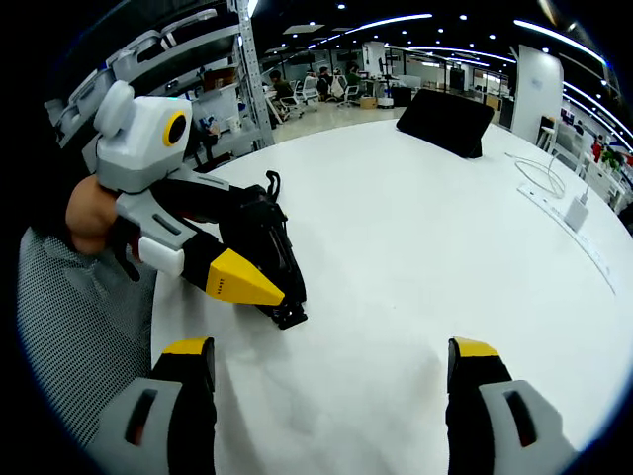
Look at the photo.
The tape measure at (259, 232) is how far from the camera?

133 mm

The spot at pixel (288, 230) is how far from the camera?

240 mm

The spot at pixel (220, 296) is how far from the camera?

115 mm

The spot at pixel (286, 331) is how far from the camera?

154 mm

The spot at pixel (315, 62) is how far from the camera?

3956 mm

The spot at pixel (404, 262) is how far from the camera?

186 mm

